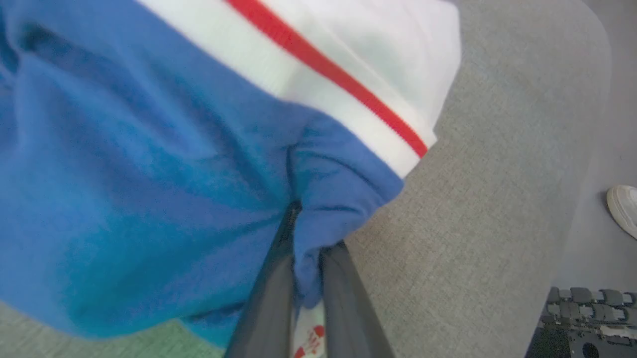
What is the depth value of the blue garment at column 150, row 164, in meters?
0.097 meters.
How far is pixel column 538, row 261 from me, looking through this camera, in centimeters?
14.0 centimeters.
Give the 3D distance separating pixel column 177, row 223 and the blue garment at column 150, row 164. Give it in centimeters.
2.6 centimeters.
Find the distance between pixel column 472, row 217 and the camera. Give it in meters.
0.136 meters.
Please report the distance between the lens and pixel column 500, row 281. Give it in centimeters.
13.0 centimeters.
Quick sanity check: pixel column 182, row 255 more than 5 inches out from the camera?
No.
